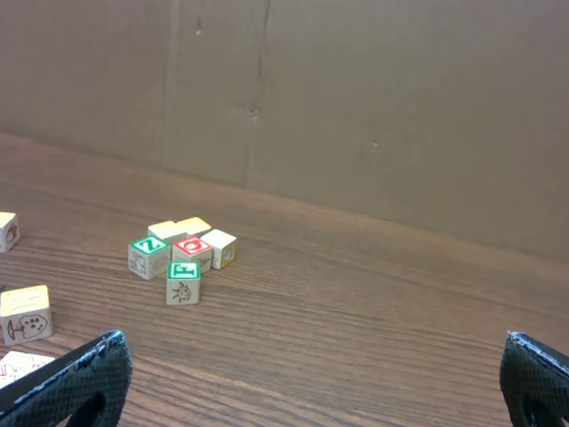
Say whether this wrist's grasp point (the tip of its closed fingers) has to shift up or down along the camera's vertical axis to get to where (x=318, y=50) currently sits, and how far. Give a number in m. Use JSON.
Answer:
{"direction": "up", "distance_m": 0.269}

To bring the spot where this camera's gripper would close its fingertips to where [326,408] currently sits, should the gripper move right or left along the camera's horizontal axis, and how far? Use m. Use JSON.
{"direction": "right", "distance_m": 0.026}

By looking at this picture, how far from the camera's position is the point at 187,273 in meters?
0.376

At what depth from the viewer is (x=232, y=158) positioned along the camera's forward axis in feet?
2.104

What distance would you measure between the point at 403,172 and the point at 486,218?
0.153 meters

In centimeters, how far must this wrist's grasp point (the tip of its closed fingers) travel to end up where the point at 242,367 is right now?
25.0

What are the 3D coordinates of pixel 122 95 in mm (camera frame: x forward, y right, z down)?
(642, -261, -192)

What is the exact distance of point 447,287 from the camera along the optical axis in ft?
1.551

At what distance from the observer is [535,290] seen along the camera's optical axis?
0.498 meters

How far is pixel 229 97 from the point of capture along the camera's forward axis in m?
0.604

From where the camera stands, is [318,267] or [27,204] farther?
[27,204]

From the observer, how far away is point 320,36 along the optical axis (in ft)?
1.776

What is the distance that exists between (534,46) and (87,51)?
66.2 centimetres

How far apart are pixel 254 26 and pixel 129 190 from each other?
30.0cm

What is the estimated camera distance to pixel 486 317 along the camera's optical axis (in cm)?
43.1

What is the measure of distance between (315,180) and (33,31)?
1.667 feet

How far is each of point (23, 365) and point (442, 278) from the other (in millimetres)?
443

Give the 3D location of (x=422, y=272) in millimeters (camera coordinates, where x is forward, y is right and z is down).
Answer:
(500, 184, 78)

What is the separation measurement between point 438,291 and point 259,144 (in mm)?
348

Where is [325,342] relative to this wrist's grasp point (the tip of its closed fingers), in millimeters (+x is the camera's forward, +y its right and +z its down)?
(267, 32, 87)

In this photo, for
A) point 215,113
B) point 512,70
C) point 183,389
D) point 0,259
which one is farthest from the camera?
point 215,113

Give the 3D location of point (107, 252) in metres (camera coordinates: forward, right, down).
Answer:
(0.439, -0.195, 0.043)

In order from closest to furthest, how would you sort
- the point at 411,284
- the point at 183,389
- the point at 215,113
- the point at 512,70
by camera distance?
the point at 183,389 < the point at 411,284 < the point at 512,70 < the point at 215,113

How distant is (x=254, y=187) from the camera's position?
653mm

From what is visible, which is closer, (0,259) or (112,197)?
(0,259)

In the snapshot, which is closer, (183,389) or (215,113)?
(183,389)

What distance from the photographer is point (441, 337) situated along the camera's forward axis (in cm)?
38.8
